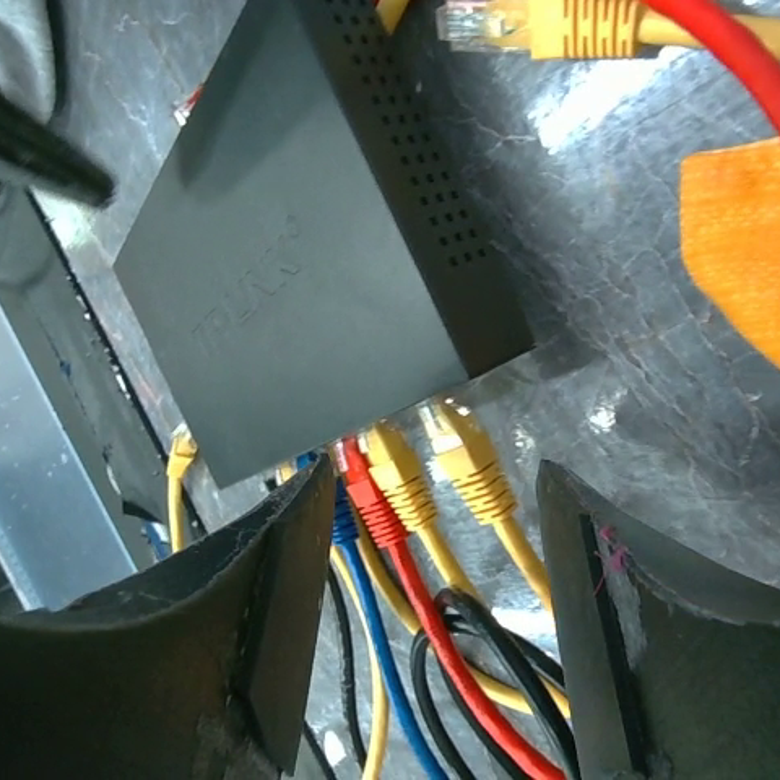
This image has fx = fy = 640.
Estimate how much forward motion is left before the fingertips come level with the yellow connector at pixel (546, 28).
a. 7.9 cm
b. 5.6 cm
b.
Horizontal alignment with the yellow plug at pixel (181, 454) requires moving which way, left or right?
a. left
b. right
a.
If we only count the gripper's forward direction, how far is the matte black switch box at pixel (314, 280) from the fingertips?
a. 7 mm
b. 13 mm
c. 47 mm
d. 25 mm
c.
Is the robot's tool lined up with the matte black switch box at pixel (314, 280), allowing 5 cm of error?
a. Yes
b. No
a.
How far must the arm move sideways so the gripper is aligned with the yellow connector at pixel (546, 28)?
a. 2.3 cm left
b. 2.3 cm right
b.
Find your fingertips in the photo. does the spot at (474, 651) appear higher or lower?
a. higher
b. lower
b.
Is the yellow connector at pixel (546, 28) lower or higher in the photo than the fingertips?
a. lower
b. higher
b.
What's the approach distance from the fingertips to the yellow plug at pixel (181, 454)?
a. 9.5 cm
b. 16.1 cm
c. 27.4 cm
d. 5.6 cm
a.
